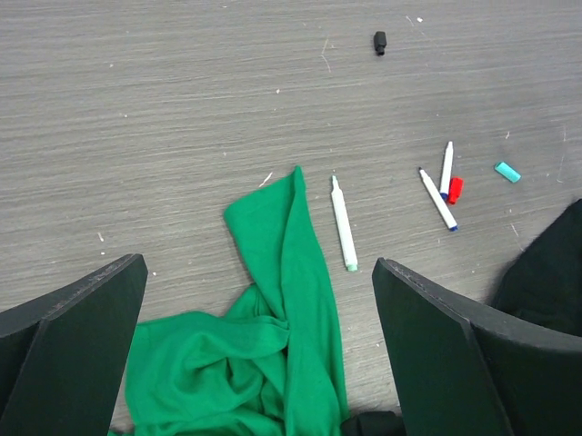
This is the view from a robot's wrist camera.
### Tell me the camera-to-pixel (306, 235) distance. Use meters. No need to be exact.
About 0.42 meters.

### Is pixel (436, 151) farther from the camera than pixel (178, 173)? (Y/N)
Y.

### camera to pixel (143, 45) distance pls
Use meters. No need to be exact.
About 0.47 meters.

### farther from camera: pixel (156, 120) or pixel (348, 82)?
Pixel (348, 82).

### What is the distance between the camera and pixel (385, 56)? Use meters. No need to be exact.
About 0.55 meters.

